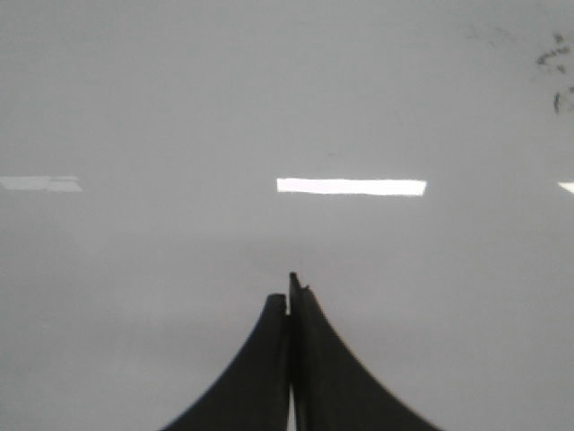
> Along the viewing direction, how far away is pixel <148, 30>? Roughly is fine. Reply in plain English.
The estimated depth of pixel <148, 30> from the camera is 33 centimeters.
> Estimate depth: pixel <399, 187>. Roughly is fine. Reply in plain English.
Along the camera's viewing axis, pixel <399, 187> is 31 centimeters out.
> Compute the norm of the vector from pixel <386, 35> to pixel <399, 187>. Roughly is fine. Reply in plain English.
The segment joining pixel <386, 35> and pixel <399, 187> has a length of 11 centimeters.
